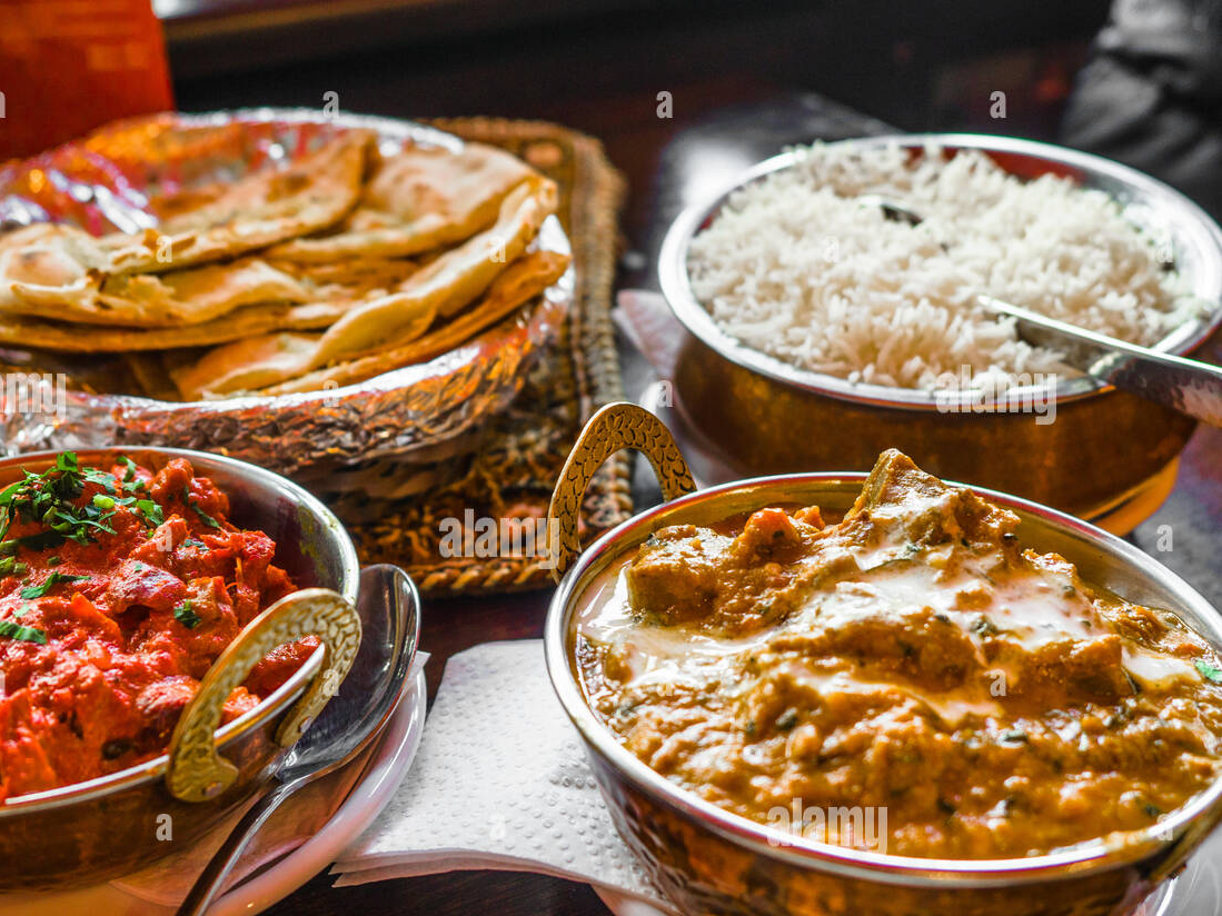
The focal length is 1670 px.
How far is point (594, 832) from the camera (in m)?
0.343
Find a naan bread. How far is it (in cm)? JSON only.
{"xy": [167, 245], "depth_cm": 48.7}
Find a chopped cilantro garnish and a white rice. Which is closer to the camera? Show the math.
Chopped cilantro garnish: at (65, 506), depth ≈ 36.6 cm
White rice: at (923, 270), depth ≈ 47.3 cm
Depths: 36.6 < 47.3
Closer to the camera: chopped cilantro garnish
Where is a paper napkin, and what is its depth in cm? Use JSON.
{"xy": [565, 819], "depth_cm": 34.6}
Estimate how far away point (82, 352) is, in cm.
46.9
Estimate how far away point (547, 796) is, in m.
0.352
